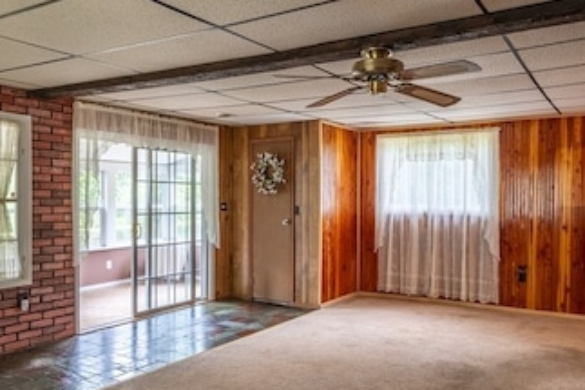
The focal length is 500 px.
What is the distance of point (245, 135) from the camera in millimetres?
6952

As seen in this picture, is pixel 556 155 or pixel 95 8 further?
pixel 556 155

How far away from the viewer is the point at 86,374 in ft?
13.1

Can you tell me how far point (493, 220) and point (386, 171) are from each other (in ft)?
5.24

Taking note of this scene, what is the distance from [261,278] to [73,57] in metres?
3.90

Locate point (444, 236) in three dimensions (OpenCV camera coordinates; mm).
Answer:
(2031, 556, 6416)

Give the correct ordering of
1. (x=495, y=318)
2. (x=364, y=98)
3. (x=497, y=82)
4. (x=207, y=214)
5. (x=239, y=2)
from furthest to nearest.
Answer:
(x=207, y=214) → (x=495, y=318) → (x=364, y=98) → (x=497, y=82) → (x=239, y=2)

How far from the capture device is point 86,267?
26.6ft

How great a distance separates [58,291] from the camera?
16.4 ft

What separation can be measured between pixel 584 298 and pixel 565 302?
8.0 inches

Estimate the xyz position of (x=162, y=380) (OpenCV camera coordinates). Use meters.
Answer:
(-0.97, 1.40, 3.82)

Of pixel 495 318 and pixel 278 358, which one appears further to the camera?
pixel 495 318

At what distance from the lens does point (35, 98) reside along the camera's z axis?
486 centimetres

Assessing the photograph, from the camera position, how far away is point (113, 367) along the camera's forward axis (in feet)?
13.6

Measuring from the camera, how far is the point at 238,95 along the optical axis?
15.8 feet

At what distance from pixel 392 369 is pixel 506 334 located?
5.42 feet

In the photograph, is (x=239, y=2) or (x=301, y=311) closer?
(x=239, y=2)

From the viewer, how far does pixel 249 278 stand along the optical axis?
686cm

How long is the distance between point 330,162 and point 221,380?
3485mm

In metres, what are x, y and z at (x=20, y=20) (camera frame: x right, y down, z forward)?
(-1.47, -0.95, 2.92)

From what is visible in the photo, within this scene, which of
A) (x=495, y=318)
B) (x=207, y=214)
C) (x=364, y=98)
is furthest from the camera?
(x=207, y=214)

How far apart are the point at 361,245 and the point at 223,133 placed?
2.51 m

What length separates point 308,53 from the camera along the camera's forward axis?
3.25 m
